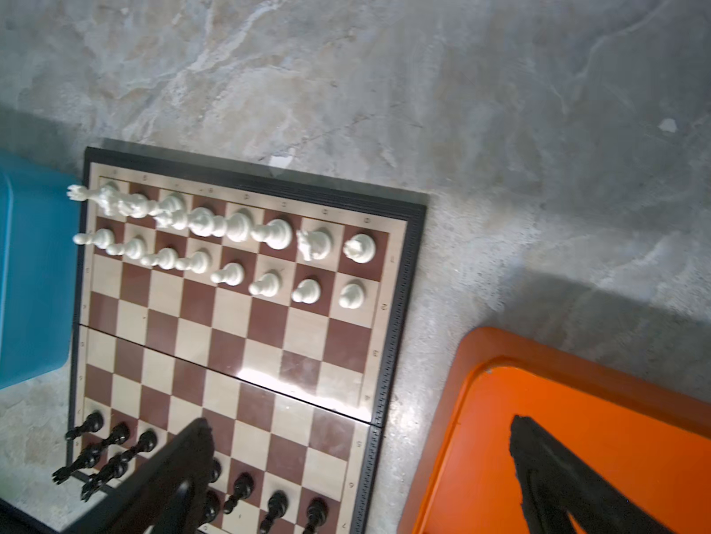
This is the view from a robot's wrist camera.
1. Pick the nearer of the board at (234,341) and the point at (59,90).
The board at (234,341)
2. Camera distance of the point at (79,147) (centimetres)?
Around 27.7cm
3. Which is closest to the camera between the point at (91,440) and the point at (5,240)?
The point at (5,240)
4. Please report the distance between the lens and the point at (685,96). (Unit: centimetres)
Around 16.5cm
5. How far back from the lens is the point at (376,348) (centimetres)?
Around 20.7cm
